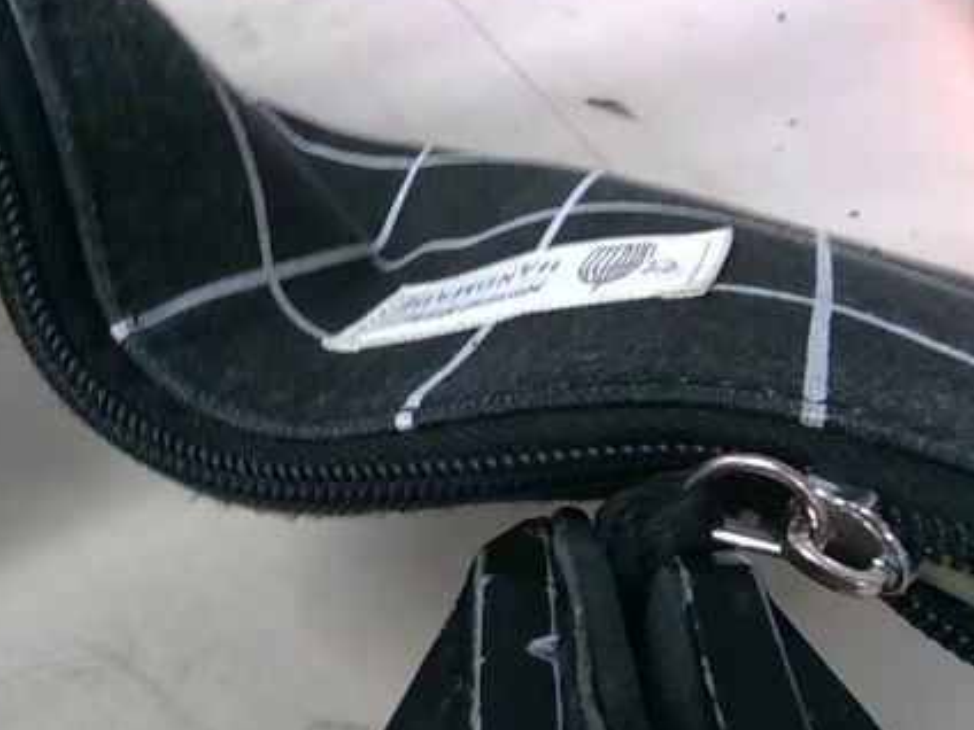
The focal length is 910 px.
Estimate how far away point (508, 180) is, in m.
0.144
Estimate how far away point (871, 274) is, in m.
0.109
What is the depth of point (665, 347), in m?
0.089
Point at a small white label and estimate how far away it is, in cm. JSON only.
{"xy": [538, 281], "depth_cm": 10.6}
